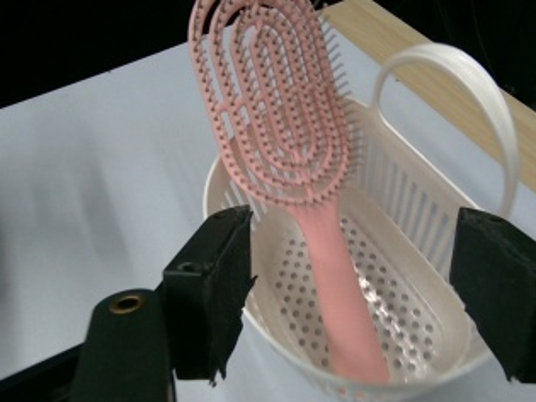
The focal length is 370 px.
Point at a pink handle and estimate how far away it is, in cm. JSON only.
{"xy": [354, 350], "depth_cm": 17.6}
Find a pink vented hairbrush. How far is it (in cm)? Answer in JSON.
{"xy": [278, 166], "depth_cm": 18.8}
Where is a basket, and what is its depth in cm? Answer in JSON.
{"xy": [402, 201], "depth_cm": 22.8}
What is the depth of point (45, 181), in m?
0.337
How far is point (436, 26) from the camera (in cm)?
120.1
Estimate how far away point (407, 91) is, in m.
0.372
